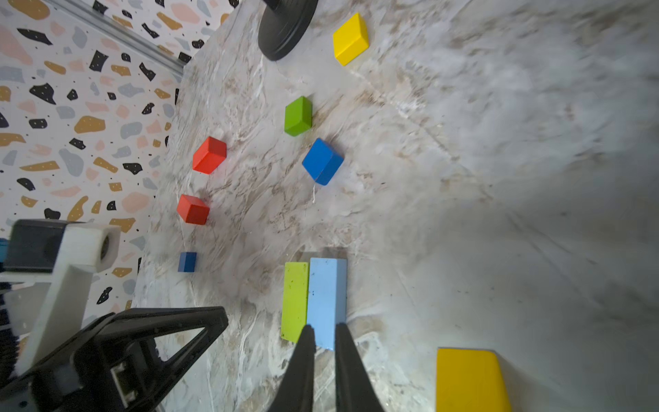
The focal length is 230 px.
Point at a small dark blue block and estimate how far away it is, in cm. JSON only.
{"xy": [321, 162], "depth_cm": 20.8}
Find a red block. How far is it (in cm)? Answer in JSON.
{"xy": [209, 156], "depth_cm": 36.9}
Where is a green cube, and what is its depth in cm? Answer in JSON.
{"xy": [298, 110], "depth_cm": 24.5}
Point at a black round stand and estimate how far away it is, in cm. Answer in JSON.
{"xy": [287, 14], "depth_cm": 29.5}
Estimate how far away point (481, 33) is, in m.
0.152
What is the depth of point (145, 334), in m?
0.165
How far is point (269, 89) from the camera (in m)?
0.329
